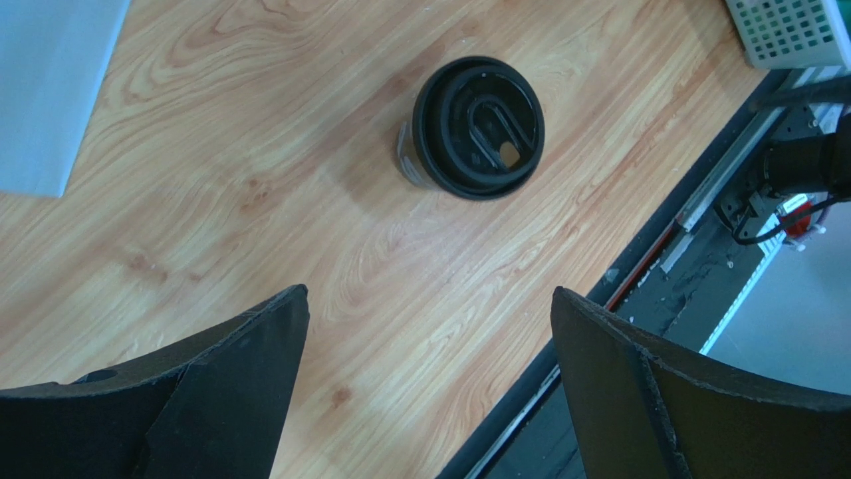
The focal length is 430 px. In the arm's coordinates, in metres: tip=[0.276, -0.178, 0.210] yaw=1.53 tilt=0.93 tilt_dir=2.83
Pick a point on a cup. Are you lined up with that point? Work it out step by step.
Cup: at (478, 128)
Where the gripper would land, going straight down: (344, 269)
Error right in the picture ~ 0.062 m
Error up in the picture ~ 0.089 m
Picture right, in the arm's axes = (cos(yaw), sin(yaw)) = (cos(1.53), sin(1.53)) = (0.041, 0.999)
Picture up, in the arm's axes = (-sin(yaw), cos(yaw)) = (-0.999, 0.041)
Move = error right * picture right + error up * picture up = 0.062 * (0.041, 0.999) + 0.089 * (-0.999, 0.041) = (-0.086, 0.066) m
Goal = tip + move = (0.276, -0.178) + (-0.086, 0.066) = (0.190, -0.112) m
Distance to move = sqrt((-0.086)**2 + 0.066**2) = 0.108 m
Lined up (within 0.02 m)? 0.108 >= 0.02, so no
